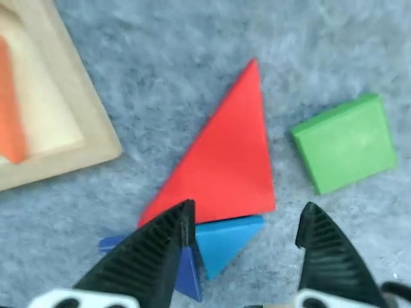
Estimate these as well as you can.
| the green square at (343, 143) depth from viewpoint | 11.6 cm |
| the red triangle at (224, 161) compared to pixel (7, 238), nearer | the red triangle at (224, 161) |
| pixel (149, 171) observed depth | 13.1 cm |
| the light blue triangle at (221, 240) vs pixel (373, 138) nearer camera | pixel (373, 138) |
